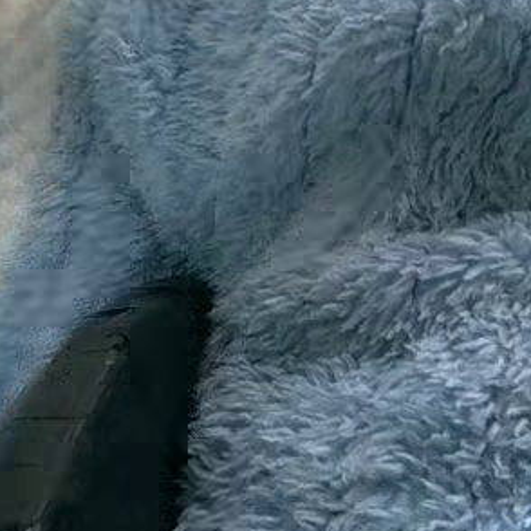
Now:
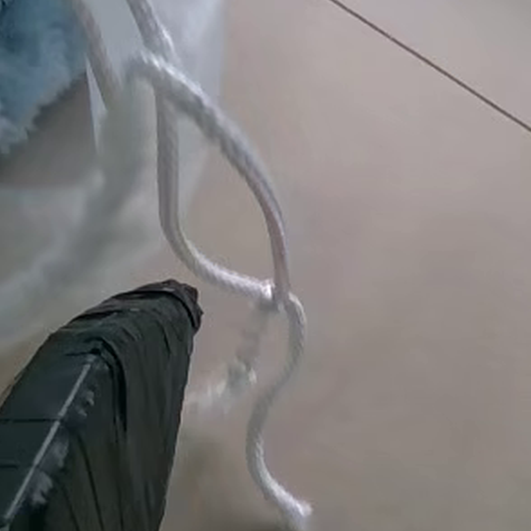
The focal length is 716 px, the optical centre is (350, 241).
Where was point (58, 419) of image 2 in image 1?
on the gripper
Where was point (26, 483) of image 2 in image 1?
on the gripper
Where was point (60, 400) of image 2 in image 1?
on the gripper
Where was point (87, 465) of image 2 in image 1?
on the gripper
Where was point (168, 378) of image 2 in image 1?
on the gripper
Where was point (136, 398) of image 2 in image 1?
on the gripper
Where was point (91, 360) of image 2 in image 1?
on the gripper
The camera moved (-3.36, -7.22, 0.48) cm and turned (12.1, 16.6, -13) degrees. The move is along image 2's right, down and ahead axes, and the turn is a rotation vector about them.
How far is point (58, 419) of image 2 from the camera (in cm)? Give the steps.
Match in image 1: it moves with the camera, so can't triangulate
Depth ≈ 6.2 cm
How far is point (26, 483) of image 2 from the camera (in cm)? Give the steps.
Match in image 1: it moves with the camera, so can't triangulate
Depth ≈ 5.7 cm
